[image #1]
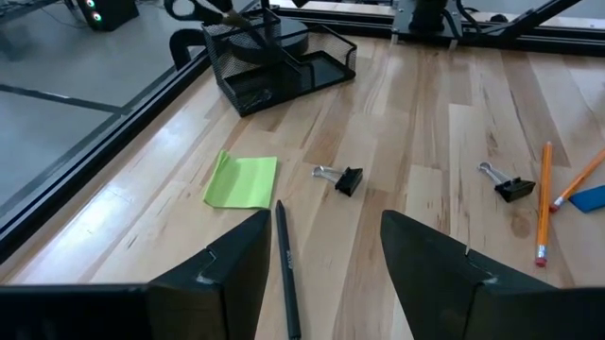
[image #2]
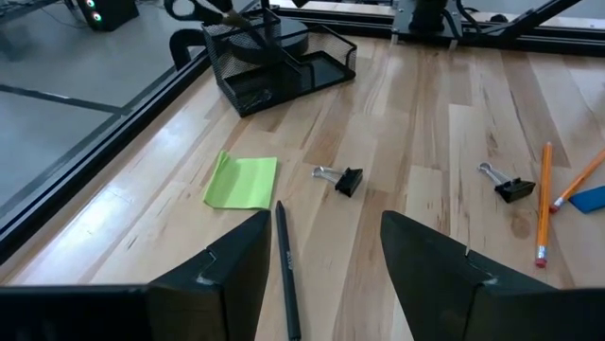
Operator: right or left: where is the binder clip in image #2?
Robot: Right
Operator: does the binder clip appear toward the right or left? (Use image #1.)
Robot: Right
